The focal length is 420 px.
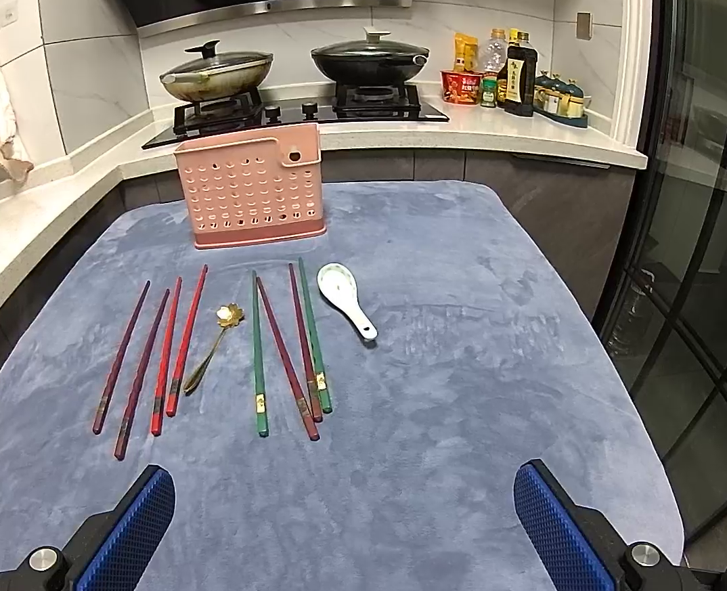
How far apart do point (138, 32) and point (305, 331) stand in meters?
1.344

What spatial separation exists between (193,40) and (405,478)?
4.875ft

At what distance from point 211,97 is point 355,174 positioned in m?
0.476

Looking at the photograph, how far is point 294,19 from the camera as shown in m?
1.176

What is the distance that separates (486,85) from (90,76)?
3.846ft

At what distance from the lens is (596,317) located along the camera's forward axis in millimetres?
1253

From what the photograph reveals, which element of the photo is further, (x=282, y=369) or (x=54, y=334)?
(x=54, y=334)

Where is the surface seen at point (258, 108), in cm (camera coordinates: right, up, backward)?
(-30.1, 56.1, -113.0)

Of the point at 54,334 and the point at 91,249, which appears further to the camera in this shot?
the point at 91,249

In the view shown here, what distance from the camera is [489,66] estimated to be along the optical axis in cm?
125.4

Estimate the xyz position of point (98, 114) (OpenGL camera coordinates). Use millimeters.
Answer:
(-727, 539, -931)

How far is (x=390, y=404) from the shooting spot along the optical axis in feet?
1.103

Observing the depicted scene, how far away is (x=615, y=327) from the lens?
124.9cm

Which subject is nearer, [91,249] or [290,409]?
[290,409]

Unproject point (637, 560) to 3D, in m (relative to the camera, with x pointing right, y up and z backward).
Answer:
(0.057, -0.051, -0.059)

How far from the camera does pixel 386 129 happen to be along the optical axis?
88.5 centimetres

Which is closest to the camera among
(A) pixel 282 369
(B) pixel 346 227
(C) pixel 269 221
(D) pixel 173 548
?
(D) pixel 173 548

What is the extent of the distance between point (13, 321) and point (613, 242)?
1.429m

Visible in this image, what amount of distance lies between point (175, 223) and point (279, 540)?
0.556 metres

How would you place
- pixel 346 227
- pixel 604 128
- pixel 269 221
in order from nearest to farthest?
pixel 269 221 → pixel 346 227 → pixel 604 128

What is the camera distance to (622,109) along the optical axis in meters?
0.943

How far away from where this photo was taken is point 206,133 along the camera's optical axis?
94.7cm

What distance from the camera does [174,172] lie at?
88.0 cm
